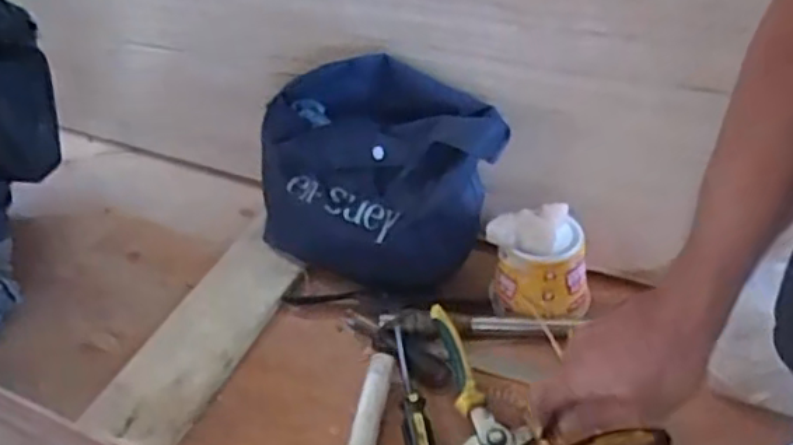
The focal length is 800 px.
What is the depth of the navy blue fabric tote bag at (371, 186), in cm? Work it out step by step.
Edges: (261, 139), (509, 139)
Physical size: about 24.4 cm
Size in pixels = 509 - 261 = 248 px
Depth = focal length * physical size / size in pixels = 800 * 24.4 / 248 = 78.7 cm
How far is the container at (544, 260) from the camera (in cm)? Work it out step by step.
Edges: (547, 203), (547, 317)
Physical size: about 10.5 cm
Size in pixels = 317 - 203 = 114 px
Depth = focal length * physical size / size in pixels = 800 * 10.5 / 114 = 73.7 cm
